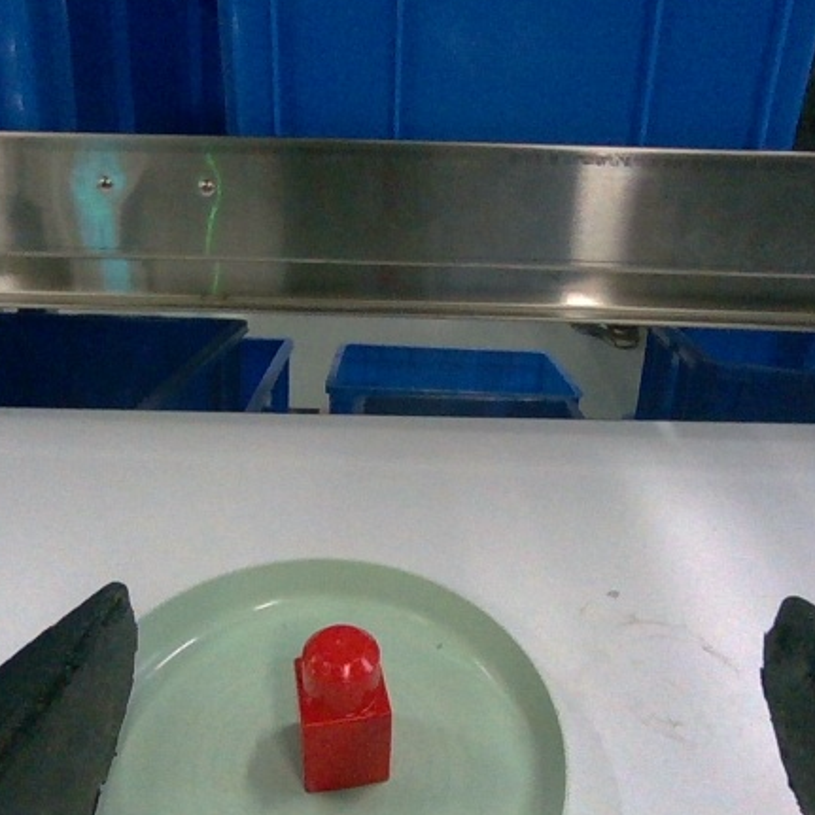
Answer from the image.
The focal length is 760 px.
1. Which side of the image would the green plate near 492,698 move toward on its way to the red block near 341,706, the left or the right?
Left
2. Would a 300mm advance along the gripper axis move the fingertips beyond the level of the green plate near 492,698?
Yes
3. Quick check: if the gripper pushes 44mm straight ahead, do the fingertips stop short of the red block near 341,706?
Yes
